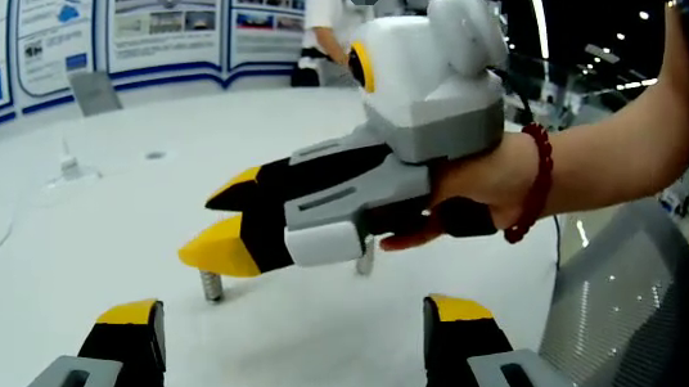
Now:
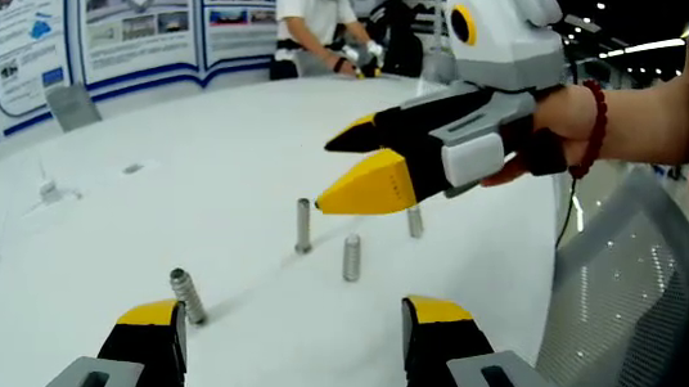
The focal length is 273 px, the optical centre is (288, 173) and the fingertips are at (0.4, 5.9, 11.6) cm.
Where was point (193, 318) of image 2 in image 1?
[210, 294]
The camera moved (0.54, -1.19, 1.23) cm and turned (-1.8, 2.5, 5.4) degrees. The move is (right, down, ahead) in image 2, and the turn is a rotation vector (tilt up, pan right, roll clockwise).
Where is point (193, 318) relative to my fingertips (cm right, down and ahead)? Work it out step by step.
Same point in image 1: (210, 294)
Lens distortion: too large to triangulate
Estimated depth ≈ 18.4 cm
Right of the camera ≈ -7.5 cm
Down from the camera ≈ 11.4 cm
Offset = (right, down, depth) − fingertips = (-7.5, 11.4, 18.4) − (0.4, 5.9, 11.6) = (-7.9, 5.5, 6.8) cm
Would closing now pinch that exact spot? no
